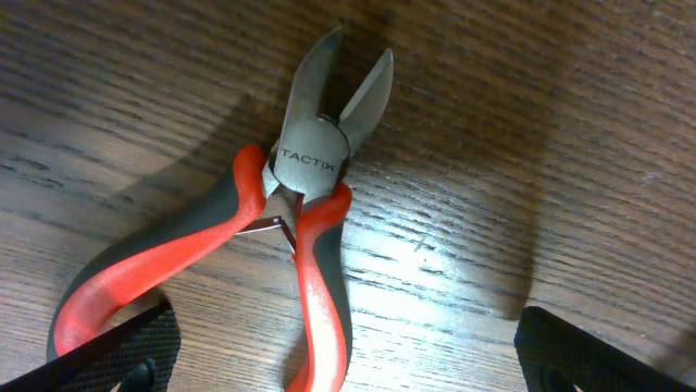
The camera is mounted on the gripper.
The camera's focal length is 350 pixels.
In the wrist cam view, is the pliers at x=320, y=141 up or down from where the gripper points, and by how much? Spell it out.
Up five centimetres
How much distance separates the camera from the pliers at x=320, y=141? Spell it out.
Six centimetres
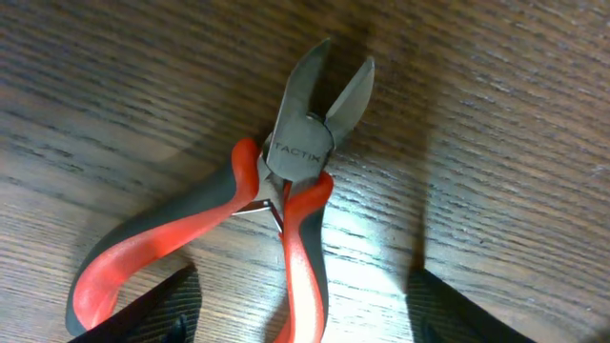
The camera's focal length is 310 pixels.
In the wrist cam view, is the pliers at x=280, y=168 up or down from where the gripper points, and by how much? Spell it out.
Up four centimetres
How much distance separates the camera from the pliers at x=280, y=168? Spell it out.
Seven centimetres
